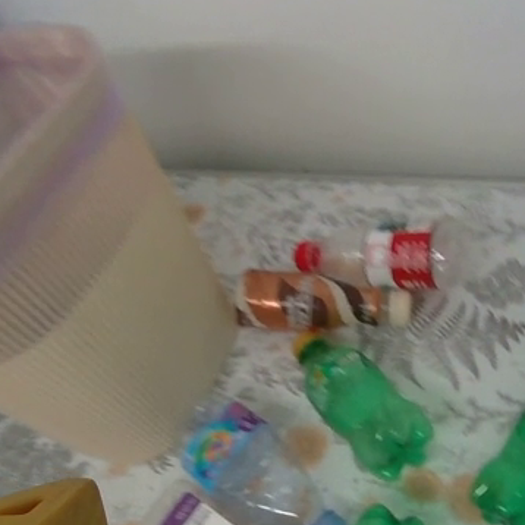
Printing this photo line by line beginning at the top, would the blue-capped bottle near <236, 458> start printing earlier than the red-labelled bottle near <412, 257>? No
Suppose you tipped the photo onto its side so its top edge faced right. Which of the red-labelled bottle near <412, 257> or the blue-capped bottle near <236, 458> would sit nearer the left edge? The blue-capped bottle
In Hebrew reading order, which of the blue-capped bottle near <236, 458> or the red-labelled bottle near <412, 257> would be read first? The red-labelled bottle
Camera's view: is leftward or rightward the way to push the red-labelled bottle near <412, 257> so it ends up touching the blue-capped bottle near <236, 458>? Leftward
